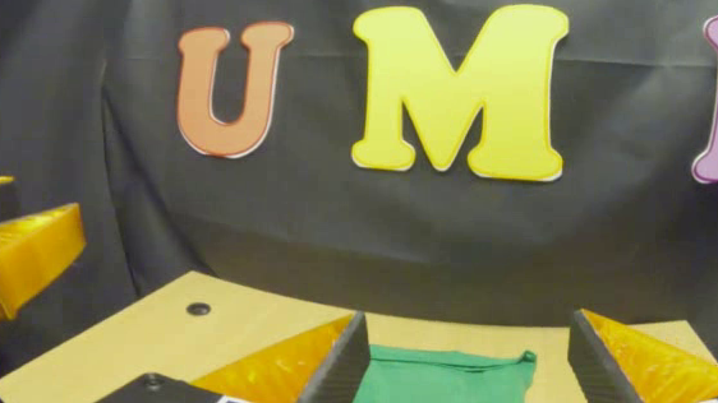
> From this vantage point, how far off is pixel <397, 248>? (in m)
Estimated at 0.711 metres.
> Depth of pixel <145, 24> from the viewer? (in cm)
It's roughly 84.4 centimetres from the lens.
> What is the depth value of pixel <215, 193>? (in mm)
It's roughly 833 millimetres from the lens.
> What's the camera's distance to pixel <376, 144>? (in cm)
The camera is 68.1 centimetres from pixel <376, 144>.
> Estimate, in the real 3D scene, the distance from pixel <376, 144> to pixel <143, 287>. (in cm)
The distance is about 82.1 centimetres.
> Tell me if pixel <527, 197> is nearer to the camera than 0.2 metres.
No
